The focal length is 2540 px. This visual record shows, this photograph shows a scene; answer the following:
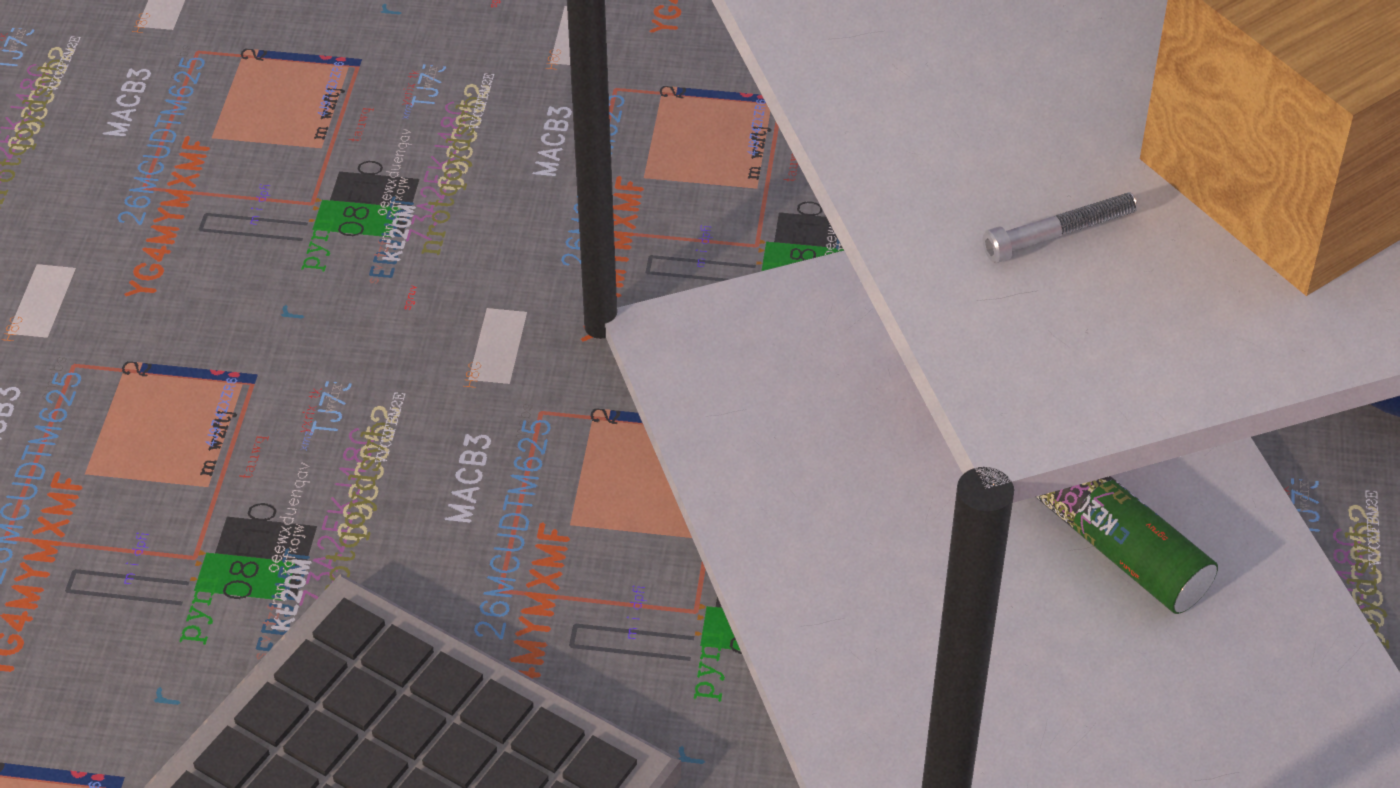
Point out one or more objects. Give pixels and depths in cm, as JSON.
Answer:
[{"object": "bolt", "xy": [1055, 226], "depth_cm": 57.1}]

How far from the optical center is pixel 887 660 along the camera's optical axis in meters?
0.80

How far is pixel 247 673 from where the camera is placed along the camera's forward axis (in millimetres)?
803

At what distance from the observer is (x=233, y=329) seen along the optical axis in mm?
900

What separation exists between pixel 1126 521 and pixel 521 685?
0.649ft

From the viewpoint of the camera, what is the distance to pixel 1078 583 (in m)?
0.82

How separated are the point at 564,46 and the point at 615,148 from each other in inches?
2.43

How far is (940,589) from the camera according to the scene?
81.5 cm

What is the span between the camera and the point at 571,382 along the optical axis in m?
0.88

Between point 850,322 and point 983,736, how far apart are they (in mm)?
175

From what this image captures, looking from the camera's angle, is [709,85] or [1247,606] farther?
[709,85]

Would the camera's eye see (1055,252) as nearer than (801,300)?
Yes

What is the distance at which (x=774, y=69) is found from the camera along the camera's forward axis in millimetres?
614

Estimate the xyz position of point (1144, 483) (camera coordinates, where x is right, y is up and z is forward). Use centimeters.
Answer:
(14.7, -3.0, 84.3)

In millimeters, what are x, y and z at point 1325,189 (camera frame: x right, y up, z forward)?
(133, 44, 542)

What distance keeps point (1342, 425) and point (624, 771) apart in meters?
0.28

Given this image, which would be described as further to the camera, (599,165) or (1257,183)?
(599,165)

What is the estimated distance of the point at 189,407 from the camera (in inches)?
34.48
